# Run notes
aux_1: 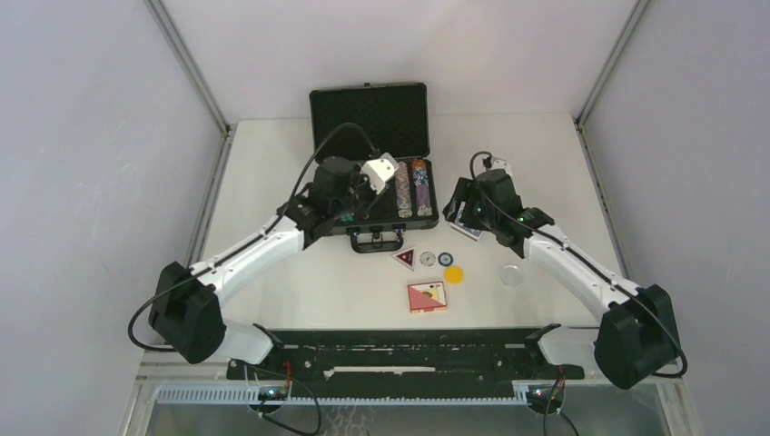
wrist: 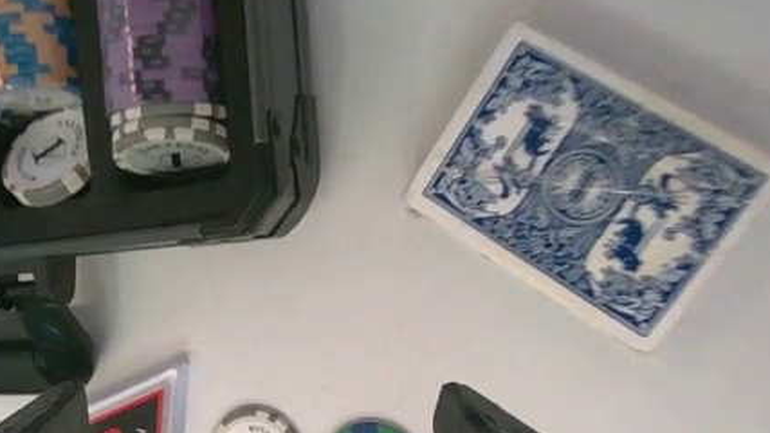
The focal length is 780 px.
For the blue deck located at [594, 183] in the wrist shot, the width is 0.09 m.
